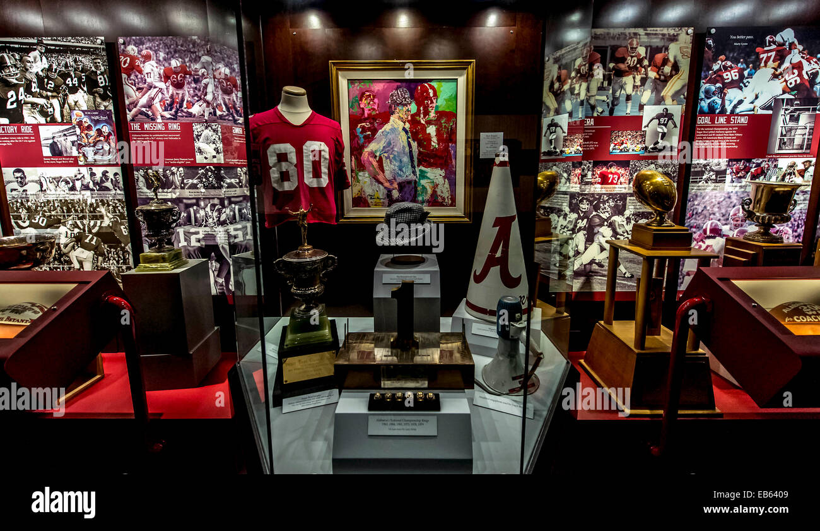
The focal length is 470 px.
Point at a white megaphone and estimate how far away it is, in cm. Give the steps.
Location: (497, 248)
Opposite edges: (491, 320), (505, 146)
Size in the image = √((505 − 491)² + (320 − 146)²) = 175 px
True size ≈ 91.2 cm
Depth = focal length × true size / size in the image = 470 × 91.2 / 175 = 244.9 cm
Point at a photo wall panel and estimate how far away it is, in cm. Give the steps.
Location: (612, 140)
Opposite edges: (574, 290), (636, 29)
Size in the image = √((636 − 574)² + (290 − 29)²) = 268 px
True size ≈ 162.4 cm
Depth = focal length × true size / size in the image = 470 × 162.4 / 268 = 284.8 cm
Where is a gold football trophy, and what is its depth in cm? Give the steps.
Location: (646, 333)
Opposite edges: (644, 413), (655, 172)
Size in the image = √((655 − 644)² + (413 − 172)²) = 241 px
True size ≈ 120.9 cm
Depth = focal length × true size / size in the image = 470 × 120.9 / 241 = 235.8 cm
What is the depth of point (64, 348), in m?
1.717
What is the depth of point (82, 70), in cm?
260.0
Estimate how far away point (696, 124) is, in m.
2.818
